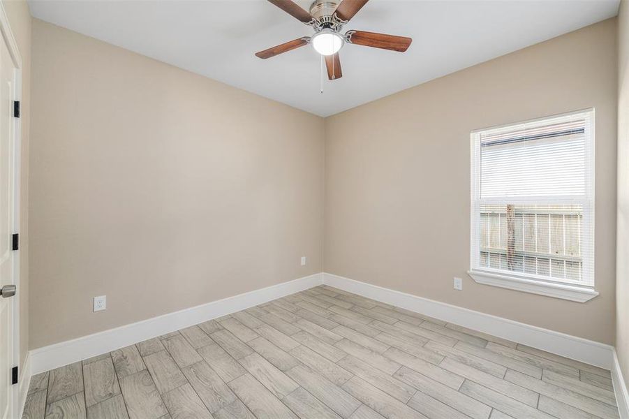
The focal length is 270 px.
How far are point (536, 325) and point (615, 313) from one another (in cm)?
52

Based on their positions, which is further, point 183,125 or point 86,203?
point 183,125

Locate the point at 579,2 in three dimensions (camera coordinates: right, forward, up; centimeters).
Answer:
(187, 191, 146)

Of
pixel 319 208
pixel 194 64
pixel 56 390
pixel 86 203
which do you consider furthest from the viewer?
pixel 319 208

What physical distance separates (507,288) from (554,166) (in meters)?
1.16

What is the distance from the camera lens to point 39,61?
2.06m

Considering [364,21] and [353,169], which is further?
[353,169]

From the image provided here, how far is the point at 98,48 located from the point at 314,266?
3.49 metres

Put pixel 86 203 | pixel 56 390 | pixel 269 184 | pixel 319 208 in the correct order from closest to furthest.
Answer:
pixel 56 390
pixel 86 203
pixel 269 184
pixel 319 208

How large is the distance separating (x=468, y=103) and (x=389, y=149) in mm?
992

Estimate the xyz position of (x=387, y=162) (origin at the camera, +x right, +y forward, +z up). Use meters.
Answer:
(0.94, 3.51, 0.61)

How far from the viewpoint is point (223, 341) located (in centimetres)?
256

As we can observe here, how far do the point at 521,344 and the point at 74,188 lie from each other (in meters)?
4.08

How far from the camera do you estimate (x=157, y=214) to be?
8.67 feet

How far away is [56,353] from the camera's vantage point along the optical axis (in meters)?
2.12

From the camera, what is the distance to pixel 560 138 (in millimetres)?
2320

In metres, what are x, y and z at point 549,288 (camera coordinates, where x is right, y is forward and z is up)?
(2.00, 2.31, -0.68)

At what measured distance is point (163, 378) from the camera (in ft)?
6.55

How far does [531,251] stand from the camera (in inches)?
97.4

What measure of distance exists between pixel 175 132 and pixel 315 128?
2.12 m

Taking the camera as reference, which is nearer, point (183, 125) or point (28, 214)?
point (28, 214)

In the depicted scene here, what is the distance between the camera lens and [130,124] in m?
2.47

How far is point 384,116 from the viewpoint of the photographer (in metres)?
3.53
